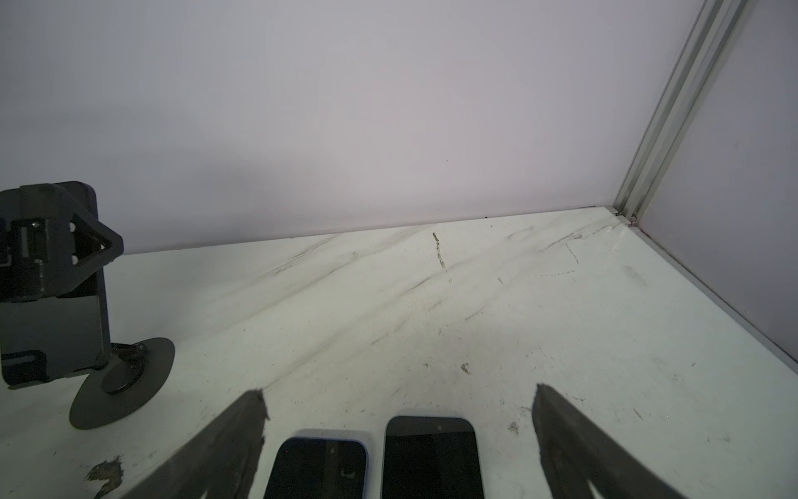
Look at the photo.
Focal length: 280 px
Operator: Relative move from jaws to the phone at (430, 465)?
Robot: That's 2.8 cm to the right, 13.9 cm down and 5.1 cm forward.
